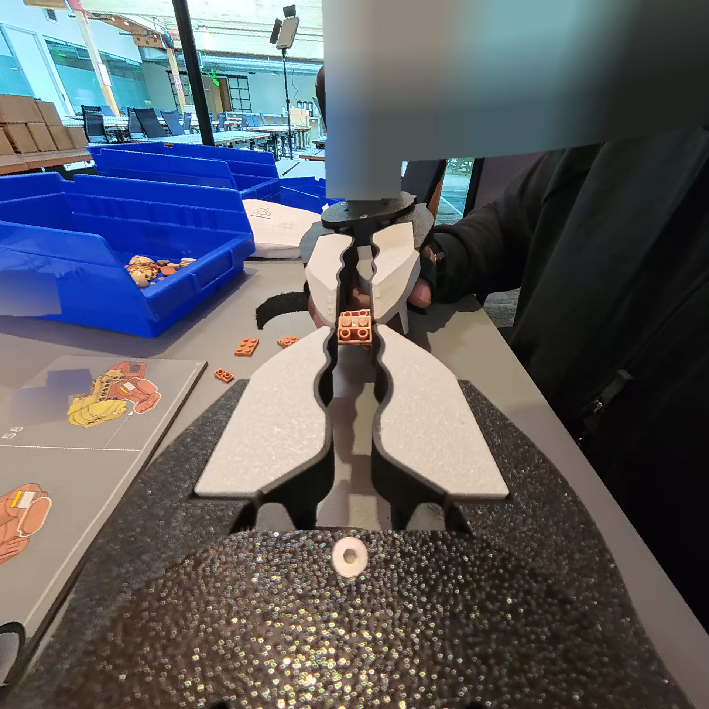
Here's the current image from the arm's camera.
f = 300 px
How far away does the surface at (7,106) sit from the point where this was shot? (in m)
1.701 m
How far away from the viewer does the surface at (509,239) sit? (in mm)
363 mm
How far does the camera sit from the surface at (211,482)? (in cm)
6.4 cm
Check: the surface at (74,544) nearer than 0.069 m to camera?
No
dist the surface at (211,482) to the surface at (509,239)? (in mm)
408 mm
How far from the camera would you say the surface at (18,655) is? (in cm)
11.7 cm
